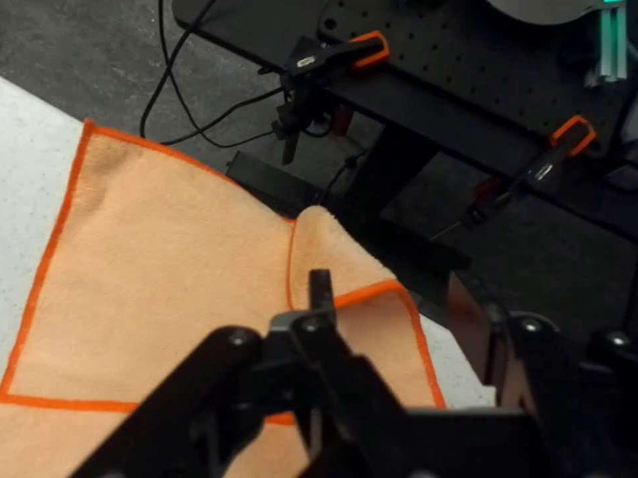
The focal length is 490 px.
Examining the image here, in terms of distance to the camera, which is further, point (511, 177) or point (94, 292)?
point (511, 177)

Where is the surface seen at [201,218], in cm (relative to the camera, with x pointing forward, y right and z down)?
(29.7, -7.2, -1.2)

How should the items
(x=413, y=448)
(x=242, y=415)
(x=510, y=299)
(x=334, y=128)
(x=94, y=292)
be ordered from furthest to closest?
(x=510, y=299) > (x=334, y=128) > (x=94, y=292) > (x=242, y=415) > (x=413, y=448)

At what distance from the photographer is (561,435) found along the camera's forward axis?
80 mm

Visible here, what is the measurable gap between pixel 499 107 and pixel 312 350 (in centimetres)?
42.4

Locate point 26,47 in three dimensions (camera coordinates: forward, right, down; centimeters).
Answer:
(121.5, -74.7, -49.1)

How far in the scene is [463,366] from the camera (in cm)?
29.8

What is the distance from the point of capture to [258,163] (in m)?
1.145

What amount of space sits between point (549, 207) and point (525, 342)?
4.098ft

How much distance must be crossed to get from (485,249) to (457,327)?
3.626 ft

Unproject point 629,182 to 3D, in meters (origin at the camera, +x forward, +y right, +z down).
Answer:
(0.457, 0.282, -0.051)

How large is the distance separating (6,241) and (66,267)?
39 mm

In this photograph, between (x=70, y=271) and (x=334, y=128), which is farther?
(x=334, y=128)

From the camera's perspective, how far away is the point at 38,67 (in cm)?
121.0

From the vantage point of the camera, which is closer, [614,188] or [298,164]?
[614,188]

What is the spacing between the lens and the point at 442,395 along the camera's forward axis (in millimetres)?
292

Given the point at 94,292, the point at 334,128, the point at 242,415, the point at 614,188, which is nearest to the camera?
the point at 242,415

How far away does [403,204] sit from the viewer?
1207 mm

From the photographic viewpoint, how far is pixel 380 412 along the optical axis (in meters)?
0.088

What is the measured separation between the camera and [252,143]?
47.89 inches

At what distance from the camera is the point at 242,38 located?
468 mm

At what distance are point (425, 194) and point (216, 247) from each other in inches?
38.80

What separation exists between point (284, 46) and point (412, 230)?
0.750 meters
